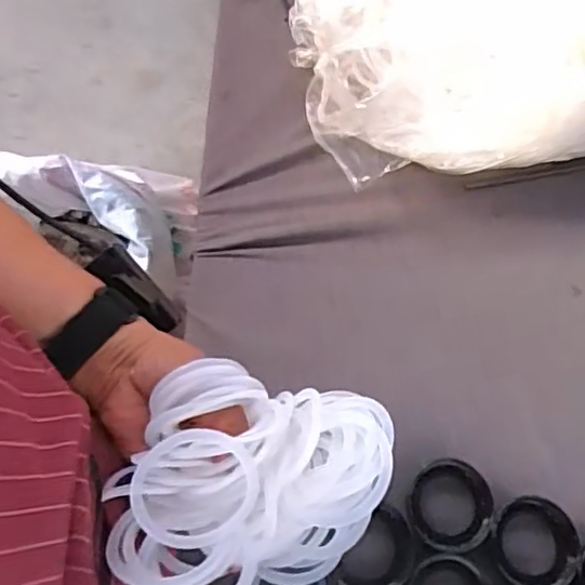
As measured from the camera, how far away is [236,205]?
0.658 m

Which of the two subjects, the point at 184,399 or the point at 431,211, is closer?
the point at 184,399

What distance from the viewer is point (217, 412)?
1.181 ft

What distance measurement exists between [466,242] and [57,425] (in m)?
0.453

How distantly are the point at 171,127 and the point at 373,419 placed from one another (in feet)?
5.076

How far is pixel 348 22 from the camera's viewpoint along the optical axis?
644 millimetres

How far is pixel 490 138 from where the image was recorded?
582 mm

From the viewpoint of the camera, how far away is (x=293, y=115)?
722 millimetres

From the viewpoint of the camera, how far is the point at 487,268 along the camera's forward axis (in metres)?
0.618

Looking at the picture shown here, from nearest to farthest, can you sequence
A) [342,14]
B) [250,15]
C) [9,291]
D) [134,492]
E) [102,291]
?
[134,492], [9,291], [102,291], [342,14], [250,15]

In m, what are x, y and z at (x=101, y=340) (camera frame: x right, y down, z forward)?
(-0.110, 0.026, 0.388)

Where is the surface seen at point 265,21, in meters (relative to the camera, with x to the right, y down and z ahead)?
(-0.032, -0.332, 0.764)

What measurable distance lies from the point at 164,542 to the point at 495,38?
0.522 m

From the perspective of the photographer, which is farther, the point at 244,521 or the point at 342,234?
the point at 342,234

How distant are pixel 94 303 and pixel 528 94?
0.423 meters

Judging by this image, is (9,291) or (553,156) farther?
(553,156)

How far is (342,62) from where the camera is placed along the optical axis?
2.188 ft

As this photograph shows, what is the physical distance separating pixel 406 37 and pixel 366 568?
489mm

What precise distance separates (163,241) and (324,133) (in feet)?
1.412

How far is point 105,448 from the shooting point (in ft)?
1.269

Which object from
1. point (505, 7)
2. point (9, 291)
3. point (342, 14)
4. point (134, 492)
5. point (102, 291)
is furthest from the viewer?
point (342, 14)

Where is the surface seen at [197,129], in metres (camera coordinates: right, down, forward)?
(-0.252, -0.441, 1.719)

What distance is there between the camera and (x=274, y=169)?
670mm
